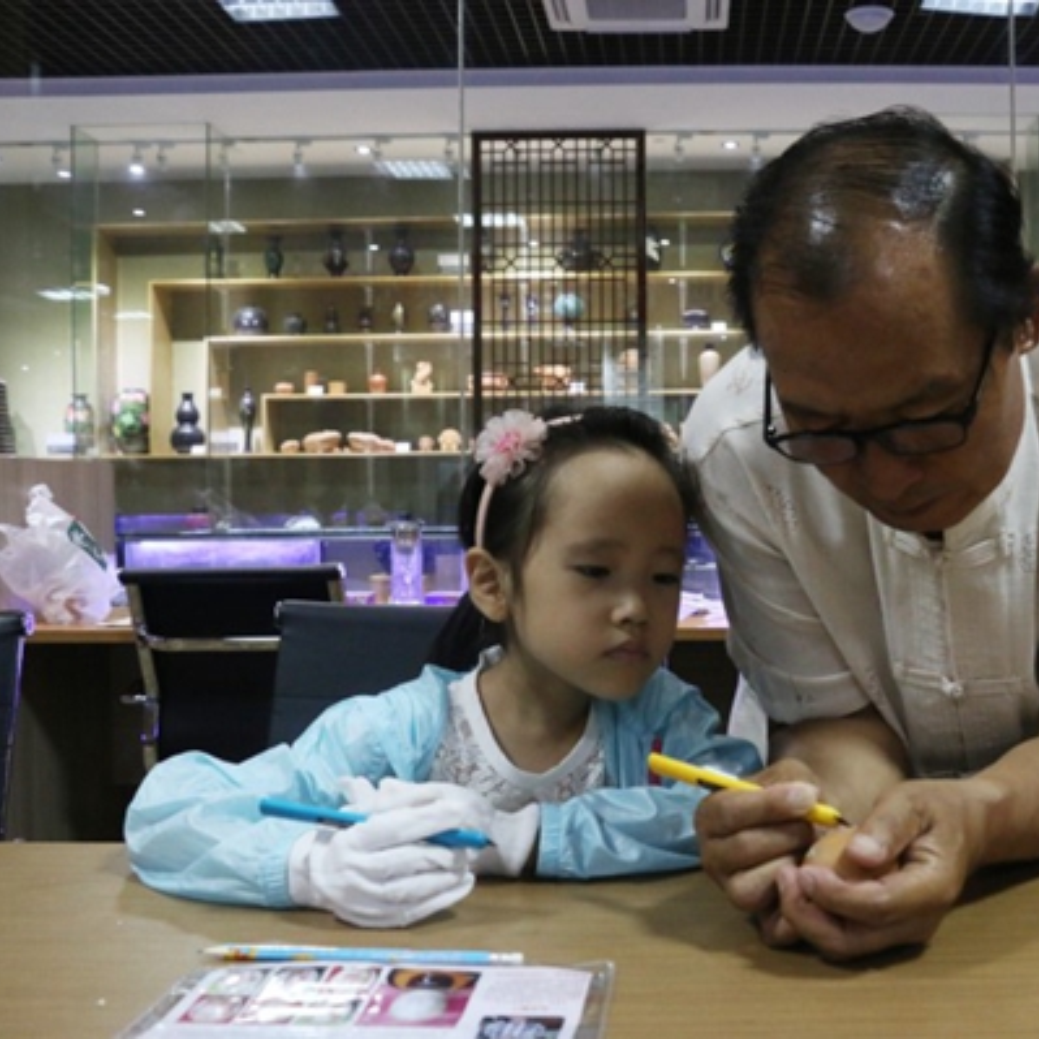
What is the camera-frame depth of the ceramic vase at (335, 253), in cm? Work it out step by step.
Opposite edges: (331, 230), (340, 276)
Actual size across the view ≈ 25.8 cm
Size in the image = √((340 - 331)² + (276 - 230)²) = 47 px
Focal length ≈ 1300 px
Depth = focal length × actual size / size in the image = 1300 × 25.8 / 47 = 713.6 cm
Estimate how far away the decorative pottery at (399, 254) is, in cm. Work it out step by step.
Opposite edges: (401, 227), (401, 276)
Actual size across the view ≈ 26.3 cm
Size in the image = 276 - 227 = 49 px
Depth = focal length × actual size / size in the image = 1300 × 26.3 / 49 = 697.8 cm
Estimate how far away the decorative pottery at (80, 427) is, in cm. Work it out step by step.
Opposite edges: (80, 392), (79, 454)
Actual size across the view ≈ 33.9 cm
Size in the image = √((80 - 79)² + (454 - 392)²) = 62 px
Depth = focal length × actual size / size in the image = 1300 × 33.9 / 62 = 710.8 cm
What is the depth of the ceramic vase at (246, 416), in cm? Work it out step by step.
Opposite edges: (248, 387), (248, 453)
Actual size across the view ≈ 34.9 cm
Size in the image = 453 - 387 = 66 px
Depth = focal length × actual size / size in the image = 1300 × 34.9 / 66 = 687.4 cm
